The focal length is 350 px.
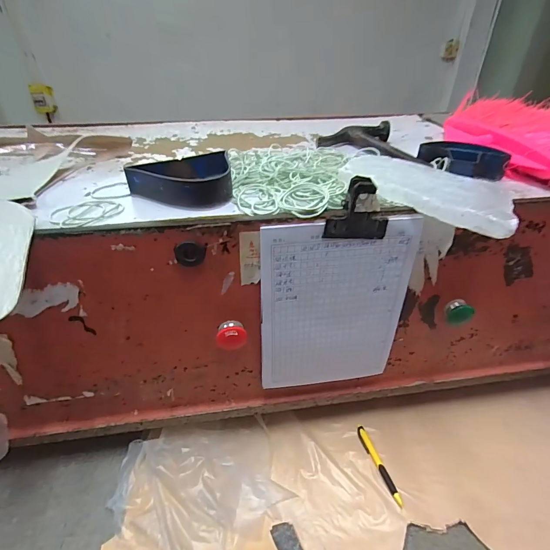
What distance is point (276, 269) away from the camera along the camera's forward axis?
40.8cm

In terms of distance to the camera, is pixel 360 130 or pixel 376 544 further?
pixel 360 130

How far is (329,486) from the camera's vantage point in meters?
0.547

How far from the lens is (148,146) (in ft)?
2.015

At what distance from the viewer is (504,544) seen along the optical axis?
484 millimetres

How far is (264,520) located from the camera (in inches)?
19.99

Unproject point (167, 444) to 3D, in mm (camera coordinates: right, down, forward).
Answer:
(-173, 273, 555)

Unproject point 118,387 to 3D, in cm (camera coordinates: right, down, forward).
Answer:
(-22.4, 16.1, 49.5)

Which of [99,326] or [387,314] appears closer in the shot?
[99,326]

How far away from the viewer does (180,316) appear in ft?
1.433

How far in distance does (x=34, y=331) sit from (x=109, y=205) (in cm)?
17.9

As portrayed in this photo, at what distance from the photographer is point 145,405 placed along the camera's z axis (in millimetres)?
521

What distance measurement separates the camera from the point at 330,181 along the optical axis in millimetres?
431

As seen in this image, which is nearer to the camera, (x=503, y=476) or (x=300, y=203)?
(x=300, y=203)

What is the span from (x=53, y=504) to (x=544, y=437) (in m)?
0.817

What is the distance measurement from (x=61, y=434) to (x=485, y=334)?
67.2 cm

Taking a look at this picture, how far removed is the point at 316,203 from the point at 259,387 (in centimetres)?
29.9

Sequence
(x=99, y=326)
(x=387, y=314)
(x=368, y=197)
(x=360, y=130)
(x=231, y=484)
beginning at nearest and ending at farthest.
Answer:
(x=368, y=197)
(x=99, y=326)
(x=387, y=314)
(x=231, y=484)
(x=360, y=130)

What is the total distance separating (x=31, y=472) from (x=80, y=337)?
31.4 cm

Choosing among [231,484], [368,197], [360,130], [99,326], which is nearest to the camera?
[368,197]

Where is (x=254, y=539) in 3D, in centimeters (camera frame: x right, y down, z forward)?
(-2.9, 37.6, 49.1)

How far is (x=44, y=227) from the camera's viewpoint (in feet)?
1.192

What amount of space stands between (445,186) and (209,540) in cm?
56.1
